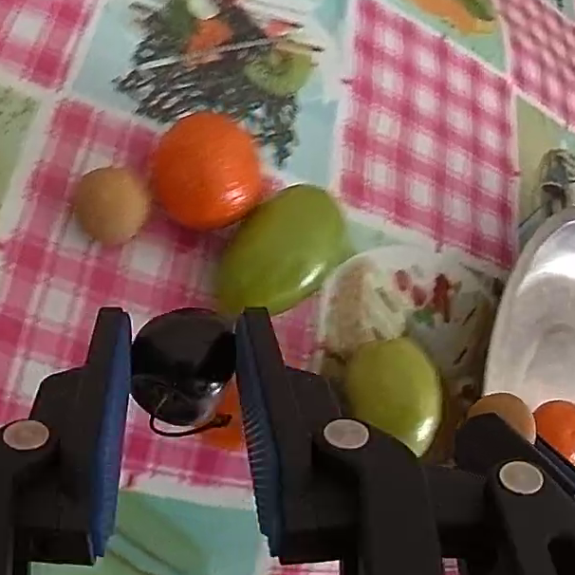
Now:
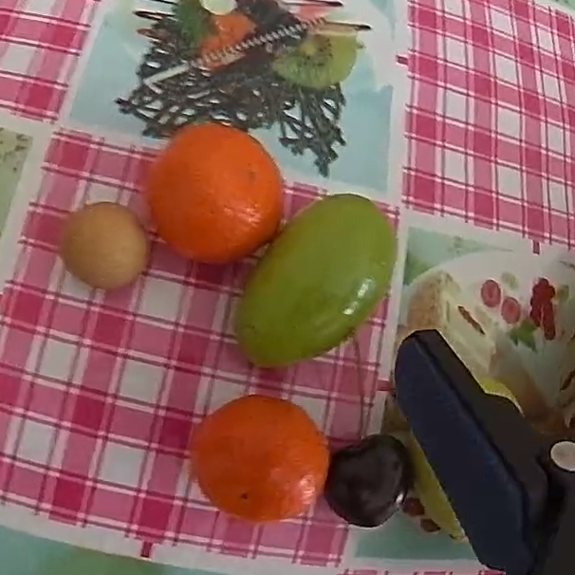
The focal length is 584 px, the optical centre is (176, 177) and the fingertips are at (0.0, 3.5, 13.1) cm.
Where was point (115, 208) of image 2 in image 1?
[113, 175]
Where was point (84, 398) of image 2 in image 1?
[80, 341]
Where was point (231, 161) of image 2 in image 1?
[229, 149]
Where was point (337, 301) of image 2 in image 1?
[298, 275]
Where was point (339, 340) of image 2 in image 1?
[292, 305]
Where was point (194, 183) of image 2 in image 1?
[194, 163]
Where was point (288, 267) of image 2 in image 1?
[262, 242]
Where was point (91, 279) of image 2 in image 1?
[91, 235]
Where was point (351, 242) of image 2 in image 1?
[315, 226]
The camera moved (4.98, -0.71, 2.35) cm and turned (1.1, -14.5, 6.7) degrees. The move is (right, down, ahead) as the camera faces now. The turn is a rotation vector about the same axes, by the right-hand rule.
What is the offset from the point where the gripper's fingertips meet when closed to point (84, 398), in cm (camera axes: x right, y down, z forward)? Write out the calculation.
Match in image 1: (80, 341)
Lens distortion: significant, but it mostly cancels in the depth
With the camera's turn undone = (80, 341) rotated by (-1.1, 14.5, -6.7) degrees = (249, 354)
Shift in x = 249 - 84 = 165 px
Pixels from centre = 249 - 176 = 73 px
Depth = (focal length · move right - pixels from centre · move ahead) / shift = (584 · 4.98 - 73 · 2.35) / 165 = (2908.32 - 171.55) / 165 = 2736.77 / 165 = 16.6 cm
Right of the camera ≈ -2.8 cm
Down from the camera ≈ 6.7 cm
From the fingertips = (right, down, depth) - fingertips = (-2.8, 6.7, 16.6) - (0.0, 3.5, 13.1) = (-2.8, 3.2, 3.5) cm
Between the fingers? no
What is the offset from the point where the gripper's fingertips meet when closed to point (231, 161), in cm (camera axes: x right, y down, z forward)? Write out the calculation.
Match in image 1: (229, 149)
Lens distortion: small
With the camera's turn undone = (229, 149) rotated by (-1.1, 14.5, -6.7) degrees = (381, 144)
Shift in x = 381 - 231 = 150 px
Pixels from centre = 381 - 176 = 205 px
Depth = (focal length · move right - pixels from centre · move ahead) / shift = (584 · 4.98 - 205 · 2.35) / 150 = (2908.32 - 481.75) / 150 = 2426.57 / 150 = 16.2 cm
Right of the camera = (x - centre x) · depth / focal length = (231 - 176) · 16.2 / 584 = 1.5 cm
Down from the camera = (y - centre y) · depth / focal length = (161 - 177) · 16.2 / 584 = -0.4 cm
From the fingertips = (right, down, depth) - fingertips = (1.5, -0.4, 16.2) - (0.0, 3.5, 13.1) = (1.5, -3.9, 3.1) cm
Between the fingers? no
